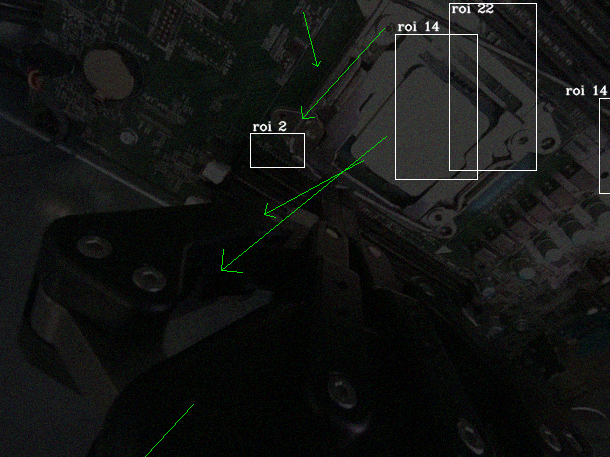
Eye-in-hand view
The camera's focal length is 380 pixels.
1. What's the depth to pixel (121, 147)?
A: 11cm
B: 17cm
B: 17cm
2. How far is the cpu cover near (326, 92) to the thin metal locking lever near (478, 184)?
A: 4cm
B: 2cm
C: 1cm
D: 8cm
D: 8cm
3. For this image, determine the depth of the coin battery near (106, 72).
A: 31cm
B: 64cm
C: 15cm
C: 15cm
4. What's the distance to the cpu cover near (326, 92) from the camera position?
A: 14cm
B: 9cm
A: 14cm
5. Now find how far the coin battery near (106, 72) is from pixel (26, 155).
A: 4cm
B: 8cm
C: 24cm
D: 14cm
A: 4cm
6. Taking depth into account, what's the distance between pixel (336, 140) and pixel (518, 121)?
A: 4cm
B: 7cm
B: 7cm
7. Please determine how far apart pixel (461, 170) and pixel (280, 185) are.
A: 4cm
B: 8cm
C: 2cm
B: 8cm
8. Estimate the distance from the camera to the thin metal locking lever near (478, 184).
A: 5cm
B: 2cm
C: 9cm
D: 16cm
D: 16cm
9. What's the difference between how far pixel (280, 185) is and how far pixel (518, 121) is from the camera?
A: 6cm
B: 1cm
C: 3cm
C: 3cm
